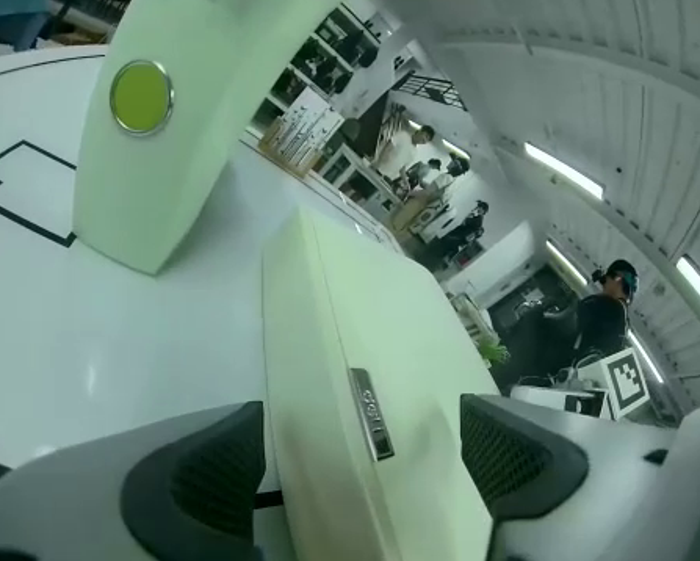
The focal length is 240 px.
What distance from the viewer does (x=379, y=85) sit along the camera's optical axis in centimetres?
411.5

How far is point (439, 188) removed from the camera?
93.80 inches

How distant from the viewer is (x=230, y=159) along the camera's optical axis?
284 millimetres

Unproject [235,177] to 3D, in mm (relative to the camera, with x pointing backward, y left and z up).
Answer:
(-268, 143, 128)

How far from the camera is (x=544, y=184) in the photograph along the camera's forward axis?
10.485ft

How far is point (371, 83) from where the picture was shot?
4.06 m

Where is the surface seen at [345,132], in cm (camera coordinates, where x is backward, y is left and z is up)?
(-325.2, 8.3, 223.9)

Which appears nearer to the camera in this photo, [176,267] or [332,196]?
[176,267]

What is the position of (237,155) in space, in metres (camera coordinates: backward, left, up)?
(-0.302, 0.163, 0.179)

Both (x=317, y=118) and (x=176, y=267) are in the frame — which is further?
(x=317, y=118)

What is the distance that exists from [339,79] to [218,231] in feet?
9.80

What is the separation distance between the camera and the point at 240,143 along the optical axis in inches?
13.20

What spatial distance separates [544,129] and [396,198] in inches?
91.06

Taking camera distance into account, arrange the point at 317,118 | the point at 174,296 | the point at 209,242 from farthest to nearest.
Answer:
the point at 317,118, the point at 209,242, the point at 174,296

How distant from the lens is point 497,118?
10.152 feet

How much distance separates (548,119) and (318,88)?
278.4 cm

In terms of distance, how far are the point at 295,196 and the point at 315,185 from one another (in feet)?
0.38

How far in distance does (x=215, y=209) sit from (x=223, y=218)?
1.4cm

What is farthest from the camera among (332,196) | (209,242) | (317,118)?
(332,196)

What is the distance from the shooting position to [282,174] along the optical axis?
37.7 centimetres

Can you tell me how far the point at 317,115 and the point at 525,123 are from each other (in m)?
3.84

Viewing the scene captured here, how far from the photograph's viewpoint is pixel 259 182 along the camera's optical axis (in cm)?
30.2
